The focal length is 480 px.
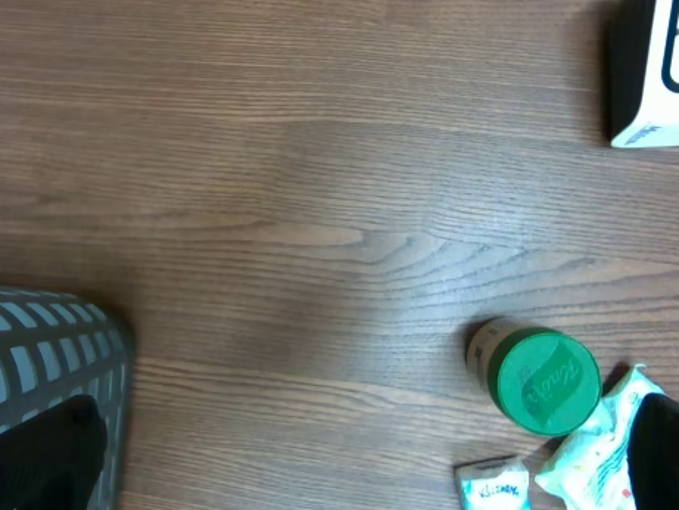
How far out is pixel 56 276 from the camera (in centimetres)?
39.5

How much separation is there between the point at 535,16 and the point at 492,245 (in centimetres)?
18.9

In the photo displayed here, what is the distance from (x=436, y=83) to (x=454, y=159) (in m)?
0.064

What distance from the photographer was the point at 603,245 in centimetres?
38.1

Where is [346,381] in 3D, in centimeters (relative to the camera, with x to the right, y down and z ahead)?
(0.6, 10.1, 38.6)

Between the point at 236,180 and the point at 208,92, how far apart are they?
0.078 m

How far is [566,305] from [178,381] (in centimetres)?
31.9

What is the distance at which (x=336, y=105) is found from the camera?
39.0 centimetres

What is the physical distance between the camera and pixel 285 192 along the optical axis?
39.0 centimetres

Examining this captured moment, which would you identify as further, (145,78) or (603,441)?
(145,78)

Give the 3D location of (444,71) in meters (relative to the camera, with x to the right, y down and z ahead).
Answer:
(0.085, -0.149, 0.388)

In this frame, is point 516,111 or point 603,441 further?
point 516,111

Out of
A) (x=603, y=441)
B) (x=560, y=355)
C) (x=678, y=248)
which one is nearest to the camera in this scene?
(x=603, y=441)

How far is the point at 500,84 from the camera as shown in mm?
386

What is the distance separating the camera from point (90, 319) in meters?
0.315

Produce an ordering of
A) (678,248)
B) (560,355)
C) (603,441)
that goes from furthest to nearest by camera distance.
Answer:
1. (678,248)
2. (560,355)
3. (603,441)

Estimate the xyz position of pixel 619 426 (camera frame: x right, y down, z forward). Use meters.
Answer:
(0.052, 0.032, 0.088)

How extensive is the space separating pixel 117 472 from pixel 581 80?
48.7 cm

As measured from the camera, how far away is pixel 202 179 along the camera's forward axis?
0.393m

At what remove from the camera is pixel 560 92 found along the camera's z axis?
1.261 feet

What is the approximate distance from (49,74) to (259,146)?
0.191 metres

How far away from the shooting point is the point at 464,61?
1.271 feet

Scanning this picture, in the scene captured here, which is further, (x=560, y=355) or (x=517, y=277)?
(x=517, y=277)
